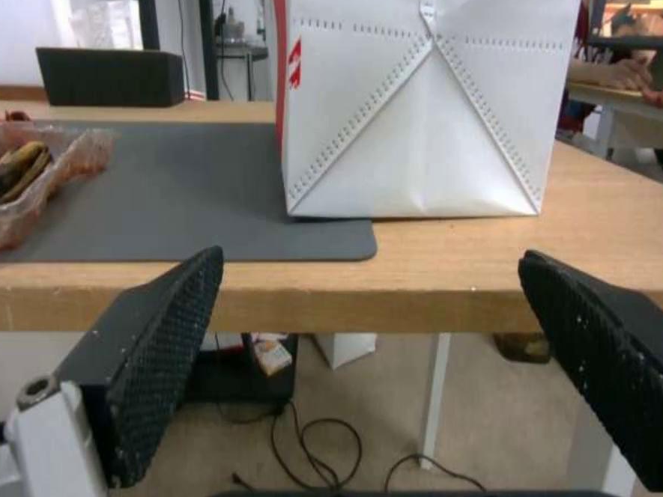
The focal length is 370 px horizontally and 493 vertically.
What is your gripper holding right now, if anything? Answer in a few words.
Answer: Nothing; it's open and empty.
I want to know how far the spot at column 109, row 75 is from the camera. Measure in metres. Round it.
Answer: 0.67
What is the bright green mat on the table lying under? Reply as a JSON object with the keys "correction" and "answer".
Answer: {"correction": "The mat is dark grey, not bright green.", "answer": "Part of the large white stitched object rests on it, along with the black block and the clear plastic container on the left."}
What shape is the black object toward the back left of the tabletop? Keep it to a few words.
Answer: A rectangular block
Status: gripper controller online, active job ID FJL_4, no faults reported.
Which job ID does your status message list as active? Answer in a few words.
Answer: FJL_4
